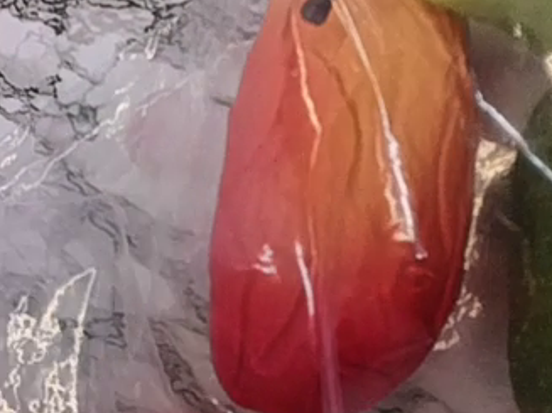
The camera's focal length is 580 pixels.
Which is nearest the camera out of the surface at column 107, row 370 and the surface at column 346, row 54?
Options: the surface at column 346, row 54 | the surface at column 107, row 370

the surface at column 346, row 54

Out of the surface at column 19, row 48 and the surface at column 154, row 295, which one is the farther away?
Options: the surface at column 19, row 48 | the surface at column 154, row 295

the surface at column 19, row 48

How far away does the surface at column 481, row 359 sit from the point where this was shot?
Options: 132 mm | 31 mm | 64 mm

132 mm

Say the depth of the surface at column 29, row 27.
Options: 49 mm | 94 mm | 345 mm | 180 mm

180 mm

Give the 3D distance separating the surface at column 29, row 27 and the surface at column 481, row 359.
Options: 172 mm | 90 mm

172 mm

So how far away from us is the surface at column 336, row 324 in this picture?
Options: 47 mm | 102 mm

102 mm

